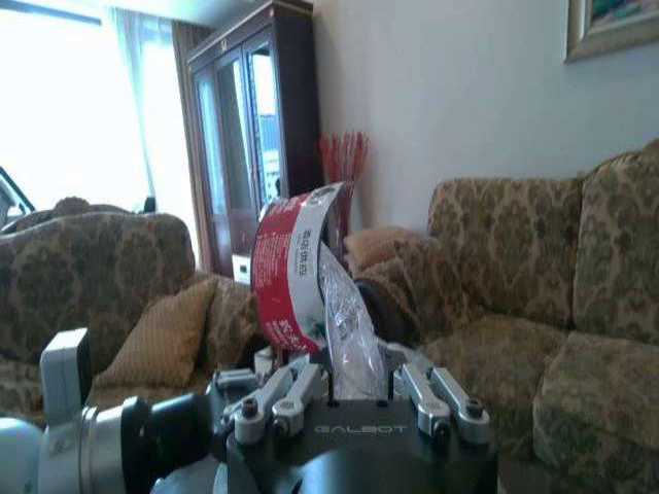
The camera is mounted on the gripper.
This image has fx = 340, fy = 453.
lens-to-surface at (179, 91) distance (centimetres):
381
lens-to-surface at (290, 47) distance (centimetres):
265
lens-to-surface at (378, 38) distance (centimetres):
242
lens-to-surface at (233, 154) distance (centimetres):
337
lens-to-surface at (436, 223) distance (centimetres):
192
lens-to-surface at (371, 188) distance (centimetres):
264
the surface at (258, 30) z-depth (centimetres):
270
